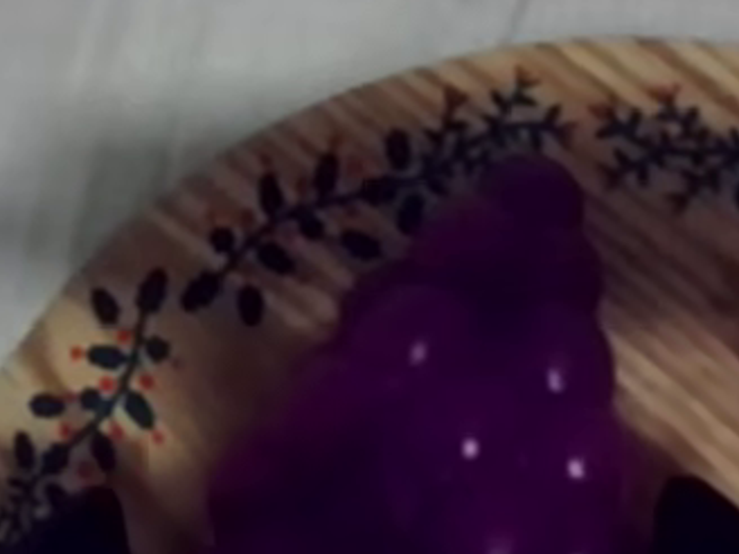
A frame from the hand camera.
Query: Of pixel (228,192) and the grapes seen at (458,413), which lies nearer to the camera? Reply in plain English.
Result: The grapes seen at (458,413), I think.
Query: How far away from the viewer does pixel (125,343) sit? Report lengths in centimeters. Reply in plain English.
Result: The depth is 16.2 centimeters.
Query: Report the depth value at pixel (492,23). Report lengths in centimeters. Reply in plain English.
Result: Looks like 16.8 centimeters.
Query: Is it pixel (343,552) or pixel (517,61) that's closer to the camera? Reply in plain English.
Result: That's pixel (343,552).
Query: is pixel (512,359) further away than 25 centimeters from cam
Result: no
